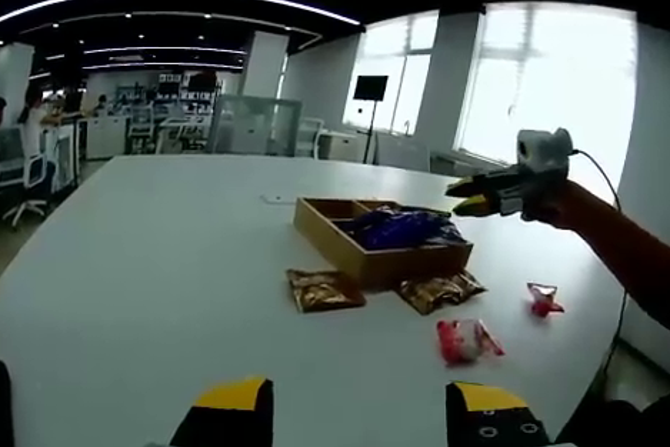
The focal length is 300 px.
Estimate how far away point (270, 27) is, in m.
4.268
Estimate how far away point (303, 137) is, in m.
3.192
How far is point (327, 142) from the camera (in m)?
3.346
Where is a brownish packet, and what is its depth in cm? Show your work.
Position in the image: (320, 290)
Edge pixels: (293, 291), (359, 291)
Size in pixels = 359 - 293 = 66 px
Actual size ≈ 7.2 cm
Depth = focal length × actual size / size in pixels = 300 × 7.2 / 66 = 32.7 cm
